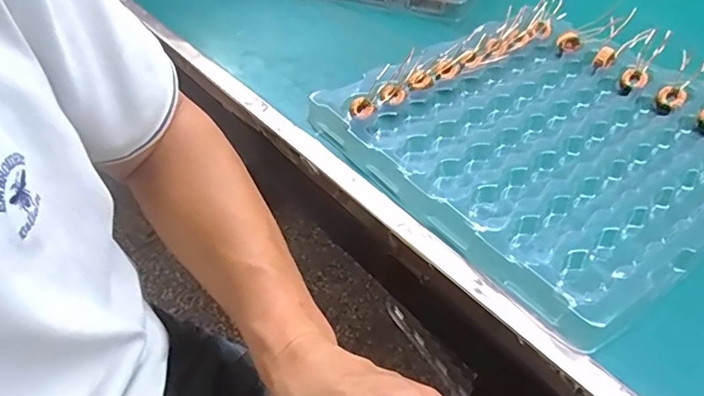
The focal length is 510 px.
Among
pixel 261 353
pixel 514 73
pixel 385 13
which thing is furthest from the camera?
pixel 385 13

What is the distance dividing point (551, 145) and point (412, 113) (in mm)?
116

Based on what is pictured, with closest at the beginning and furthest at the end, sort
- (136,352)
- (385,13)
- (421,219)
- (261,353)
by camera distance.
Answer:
(261,353)
(136,352)
(421,219)
(385,13)

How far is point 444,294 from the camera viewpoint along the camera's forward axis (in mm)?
333

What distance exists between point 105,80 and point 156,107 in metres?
0.037

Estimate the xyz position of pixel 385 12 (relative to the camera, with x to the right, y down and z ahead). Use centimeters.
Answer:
(3.8, -21.2, 58.7)

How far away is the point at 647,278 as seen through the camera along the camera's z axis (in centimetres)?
29.5

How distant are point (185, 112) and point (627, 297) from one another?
31.8 cm

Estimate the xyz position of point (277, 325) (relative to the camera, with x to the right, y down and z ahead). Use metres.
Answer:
(-0.042, 0.072, 0.291)

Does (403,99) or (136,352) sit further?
(403,99)

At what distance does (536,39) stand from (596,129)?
146mm

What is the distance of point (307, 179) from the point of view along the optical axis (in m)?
0.420

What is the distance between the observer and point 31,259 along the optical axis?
240 millimetres

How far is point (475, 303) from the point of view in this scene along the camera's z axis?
31.2 cm

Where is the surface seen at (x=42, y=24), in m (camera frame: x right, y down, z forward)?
(-0.153, -0.086, 0.255)

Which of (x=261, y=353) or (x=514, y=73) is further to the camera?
(x=514, y=73)

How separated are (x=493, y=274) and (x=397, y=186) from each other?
98 mm

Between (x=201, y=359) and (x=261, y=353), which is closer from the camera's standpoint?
(x=261, y=353)

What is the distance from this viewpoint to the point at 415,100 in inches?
17.64

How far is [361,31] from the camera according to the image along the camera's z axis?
575mm

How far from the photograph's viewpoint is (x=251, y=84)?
1.618ft

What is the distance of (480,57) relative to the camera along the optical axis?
18.85 inches

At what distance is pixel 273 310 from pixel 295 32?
0.380 m
